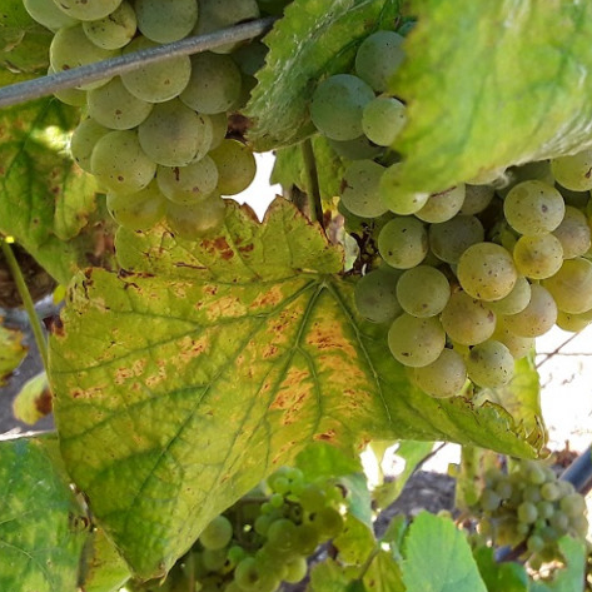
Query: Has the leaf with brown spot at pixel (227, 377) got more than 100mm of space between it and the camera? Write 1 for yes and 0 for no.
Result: 1
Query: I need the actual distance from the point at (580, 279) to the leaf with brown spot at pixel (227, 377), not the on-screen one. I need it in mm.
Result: Looks like 92mm.
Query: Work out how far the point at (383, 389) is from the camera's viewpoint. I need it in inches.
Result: It's roughly 12.7in from the lens.
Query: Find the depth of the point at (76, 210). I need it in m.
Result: The depth is 0.382m.
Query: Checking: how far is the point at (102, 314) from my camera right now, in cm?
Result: About 29.4cm from the camera.
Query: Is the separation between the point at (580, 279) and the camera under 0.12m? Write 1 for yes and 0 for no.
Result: 0
